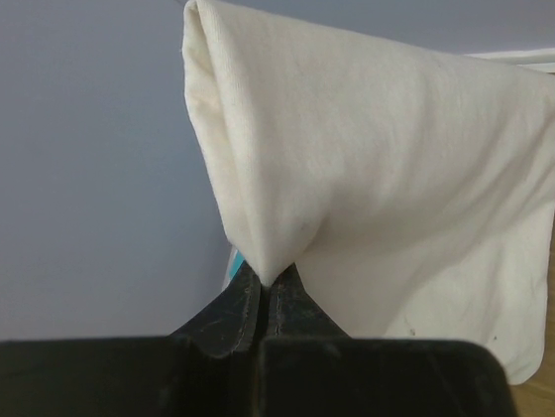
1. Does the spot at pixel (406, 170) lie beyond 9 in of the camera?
Nope.
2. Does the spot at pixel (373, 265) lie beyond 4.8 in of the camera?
Yep.
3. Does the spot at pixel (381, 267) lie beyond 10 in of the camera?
Nope.
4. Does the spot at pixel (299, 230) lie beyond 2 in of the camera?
Yep.
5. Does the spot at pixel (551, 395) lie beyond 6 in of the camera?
Yep.
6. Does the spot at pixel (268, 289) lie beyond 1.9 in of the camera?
Yep.
